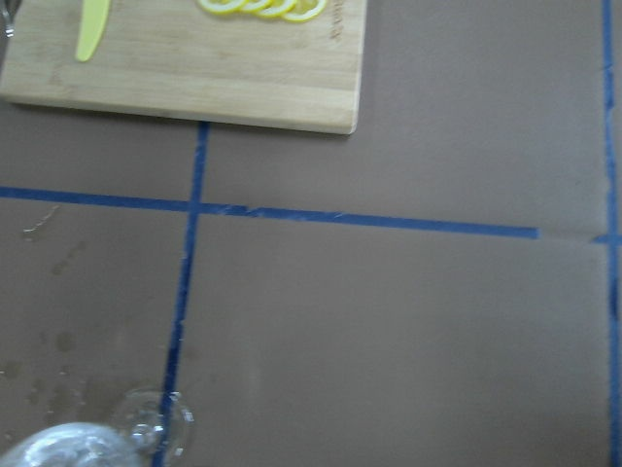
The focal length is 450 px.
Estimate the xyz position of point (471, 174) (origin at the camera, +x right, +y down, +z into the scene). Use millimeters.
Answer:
(153, -55, 431)

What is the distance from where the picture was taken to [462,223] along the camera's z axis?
16.63 inches

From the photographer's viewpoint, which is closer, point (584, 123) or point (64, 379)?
point (64, 379)

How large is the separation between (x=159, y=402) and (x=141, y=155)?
223mm

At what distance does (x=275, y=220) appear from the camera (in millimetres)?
416

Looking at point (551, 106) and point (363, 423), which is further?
point (551, 106)

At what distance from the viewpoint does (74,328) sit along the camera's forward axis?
0.393m

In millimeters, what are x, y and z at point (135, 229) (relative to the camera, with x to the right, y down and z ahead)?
(-161, -3, 410)

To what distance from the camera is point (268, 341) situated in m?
0.398

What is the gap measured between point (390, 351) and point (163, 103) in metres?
0.305

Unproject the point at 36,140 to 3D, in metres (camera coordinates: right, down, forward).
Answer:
(-0.258, -0.086, 0.420)

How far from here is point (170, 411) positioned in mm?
385

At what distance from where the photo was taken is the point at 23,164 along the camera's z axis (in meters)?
0.416

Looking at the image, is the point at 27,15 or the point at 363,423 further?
the point at 27,15

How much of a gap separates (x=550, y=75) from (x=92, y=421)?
0.537 metres

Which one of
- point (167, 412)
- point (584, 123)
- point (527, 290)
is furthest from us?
point (584, 123)

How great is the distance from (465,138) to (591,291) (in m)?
0.184

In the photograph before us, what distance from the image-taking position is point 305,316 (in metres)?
0.403

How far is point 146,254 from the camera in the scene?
0.406 m

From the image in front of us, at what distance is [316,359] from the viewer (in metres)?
0.397

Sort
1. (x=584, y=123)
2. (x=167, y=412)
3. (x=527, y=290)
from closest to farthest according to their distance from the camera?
(x=167, y=412) < (x=527, y=290) < (x=584, y=123)

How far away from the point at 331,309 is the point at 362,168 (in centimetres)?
13.5

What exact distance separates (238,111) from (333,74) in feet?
0.314
